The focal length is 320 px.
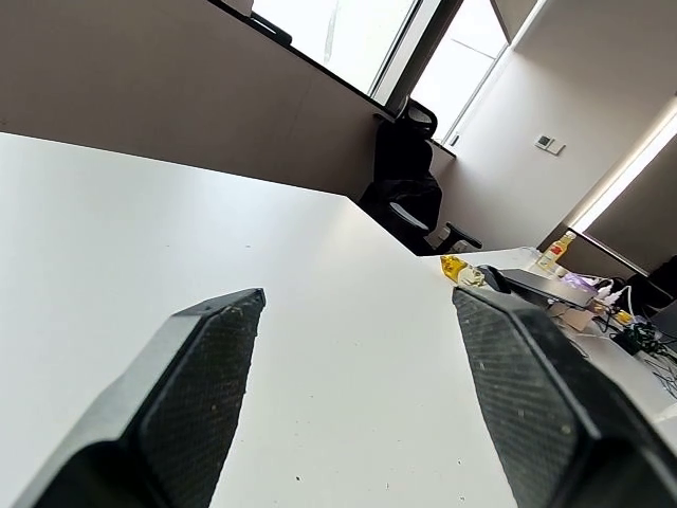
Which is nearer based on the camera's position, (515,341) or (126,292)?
(515,341)

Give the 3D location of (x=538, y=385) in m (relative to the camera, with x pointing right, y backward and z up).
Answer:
(0.034, -0.059, -0.020)

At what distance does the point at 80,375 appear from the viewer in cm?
17.9

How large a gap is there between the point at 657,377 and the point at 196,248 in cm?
125.5

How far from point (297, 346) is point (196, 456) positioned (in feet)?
0.728

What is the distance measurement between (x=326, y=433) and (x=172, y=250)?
21.6 centimetres

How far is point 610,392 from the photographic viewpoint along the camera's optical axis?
0.053 metres

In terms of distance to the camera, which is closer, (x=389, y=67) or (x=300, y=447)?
(x=300, y=447)

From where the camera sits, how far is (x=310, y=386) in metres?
0.255

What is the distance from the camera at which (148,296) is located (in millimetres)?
246

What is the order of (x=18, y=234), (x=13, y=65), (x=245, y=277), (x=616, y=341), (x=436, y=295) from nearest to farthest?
(x=18, y=234) → (x=245, y=277) → (x=436, y=295) → (x=13, y=65) → (x=616, y=341)

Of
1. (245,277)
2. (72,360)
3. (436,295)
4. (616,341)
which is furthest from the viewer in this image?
(616,341)

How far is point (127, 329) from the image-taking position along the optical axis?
0.709 feet

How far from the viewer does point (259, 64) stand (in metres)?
1.010

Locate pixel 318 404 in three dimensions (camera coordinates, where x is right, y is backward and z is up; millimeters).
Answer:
(-24, -245, -99)

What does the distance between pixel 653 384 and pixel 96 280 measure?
1190 millimetres

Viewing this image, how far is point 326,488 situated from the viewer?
198mm

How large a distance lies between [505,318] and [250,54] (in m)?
1.178

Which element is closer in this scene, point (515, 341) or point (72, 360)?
point (515, 341)

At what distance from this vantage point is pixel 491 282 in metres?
0.768

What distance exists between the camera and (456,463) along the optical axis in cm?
26.9

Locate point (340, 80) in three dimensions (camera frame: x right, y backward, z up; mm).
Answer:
(-39, -1239, 747)

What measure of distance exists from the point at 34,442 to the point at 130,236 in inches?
7.46
